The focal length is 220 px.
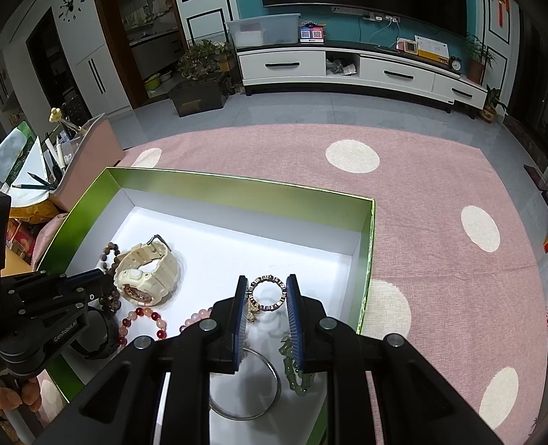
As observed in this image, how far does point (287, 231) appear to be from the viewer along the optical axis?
18.4 centimetres

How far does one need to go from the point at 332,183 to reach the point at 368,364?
204mm

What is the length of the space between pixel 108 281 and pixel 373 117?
1.461 meters

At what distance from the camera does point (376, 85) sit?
1.244m

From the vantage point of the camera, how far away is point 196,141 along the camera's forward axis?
32.4 cm

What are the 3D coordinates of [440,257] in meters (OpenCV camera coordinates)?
(0.162, 0.033, 0.170)

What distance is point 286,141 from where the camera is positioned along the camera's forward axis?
0.296 m

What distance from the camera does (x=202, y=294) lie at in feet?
0.583

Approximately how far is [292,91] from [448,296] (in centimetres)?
166.8

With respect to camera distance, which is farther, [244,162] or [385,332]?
[244,162]

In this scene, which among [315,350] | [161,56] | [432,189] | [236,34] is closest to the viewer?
[315,350]

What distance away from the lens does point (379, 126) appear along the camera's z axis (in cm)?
110.9

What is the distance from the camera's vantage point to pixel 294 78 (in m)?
1.327

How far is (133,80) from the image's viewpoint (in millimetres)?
1735

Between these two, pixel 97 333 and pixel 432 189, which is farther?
pixel 432 189

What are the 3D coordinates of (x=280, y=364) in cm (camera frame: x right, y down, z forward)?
(0.5, 10.1, 13.6)

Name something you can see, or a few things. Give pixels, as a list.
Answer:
- jewelled ring (268, 292)
- gold charm (252, 309)

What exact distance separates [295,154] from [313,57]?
1374 millimetres
